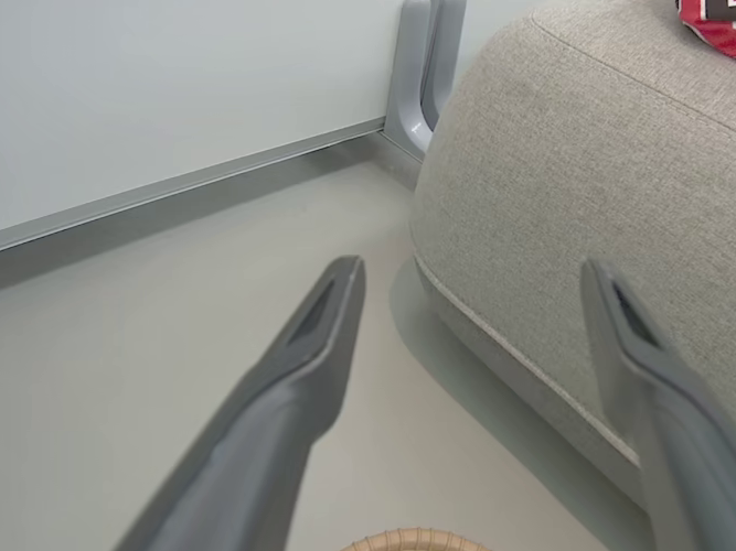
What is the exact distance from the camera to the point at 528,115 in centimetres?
32.6

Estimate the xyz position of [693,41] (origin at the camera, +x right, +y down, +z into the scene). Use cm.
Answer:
(19.7, -14.3, 29.1)

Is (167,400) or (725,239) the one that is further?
(167,400)

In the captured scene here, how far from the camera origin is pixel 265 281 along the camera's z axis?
57.5 cm

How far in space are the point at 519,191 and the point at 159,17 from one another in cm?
32.2

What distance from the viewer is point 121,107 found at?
1.558 ft

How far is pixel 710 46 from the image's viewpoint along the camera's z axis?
11.30 inches

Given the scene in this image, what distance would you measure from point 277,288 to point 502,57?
0.330 meters

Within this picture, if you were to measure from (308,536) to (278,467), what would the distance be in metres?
0.378

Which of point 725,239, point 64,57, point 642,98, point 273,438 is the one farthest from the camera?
point 64,57

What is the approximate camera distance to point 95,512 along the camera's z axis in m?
0.408

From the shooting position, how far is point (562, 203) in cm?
31.8

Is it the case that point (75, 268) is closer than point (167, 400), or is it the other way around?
point (167, 400)

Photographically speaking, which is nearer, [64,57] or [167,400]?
[64,57]

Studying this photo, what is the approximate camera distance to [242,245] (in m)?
0.607

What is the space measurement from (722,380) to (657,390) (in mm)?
261

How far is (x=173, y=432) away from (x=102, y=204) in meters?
0.220

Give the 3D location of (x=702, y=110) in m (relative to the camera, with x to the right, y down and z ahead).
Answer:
(0.184, -0.091, 0.266)

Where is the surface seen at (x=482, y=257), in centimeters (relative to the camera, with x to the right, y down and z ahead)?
(8.5, -1.4, 38.5)

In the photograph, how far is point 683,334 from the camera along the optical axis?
11.14 inches

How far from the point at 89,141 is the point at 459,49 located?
18.44 inches

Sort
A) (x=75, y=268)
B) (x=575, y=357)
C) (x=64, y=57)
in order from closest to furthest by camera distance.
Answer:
(x=575, y=357)
(x=64, y=57)
(x=75, y=268)

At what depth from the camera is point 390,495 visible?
0.435 m
